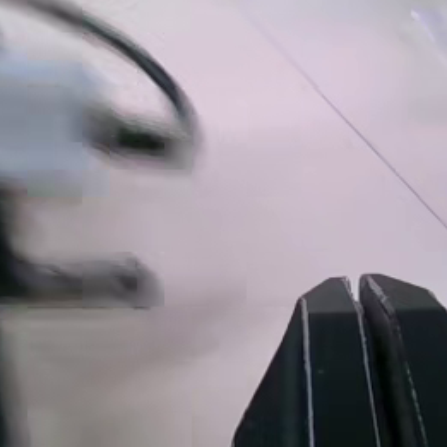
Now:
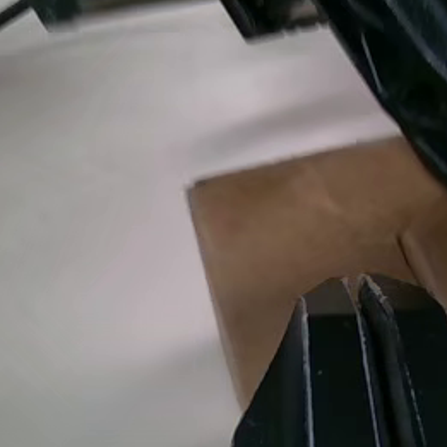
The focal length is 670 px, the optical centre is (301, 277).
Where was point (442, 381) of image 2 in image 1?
on the gripper
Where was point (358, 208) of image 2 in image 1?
out of view
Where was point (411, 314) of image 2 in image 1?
on the gripper
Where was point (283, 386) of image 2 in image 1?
on the gripper
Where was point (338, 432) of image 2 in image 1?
on the gripper
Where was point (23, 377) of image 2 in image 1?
out of view
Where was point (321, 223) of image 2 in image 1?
out of view
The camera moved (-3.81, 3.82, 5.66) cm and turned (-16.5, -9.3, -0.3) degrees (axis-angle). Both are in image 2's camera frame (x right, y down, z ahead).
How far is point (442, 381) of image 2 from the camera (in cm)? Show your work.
In image 1: it moves with the camera, so can't triangulate
Estimated depth ≈ 7.2 cm
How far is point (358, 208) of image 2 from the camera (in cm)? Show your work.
In image 1: out of view, so can't triangulate
Estimated depth ≈ 11.6 cm
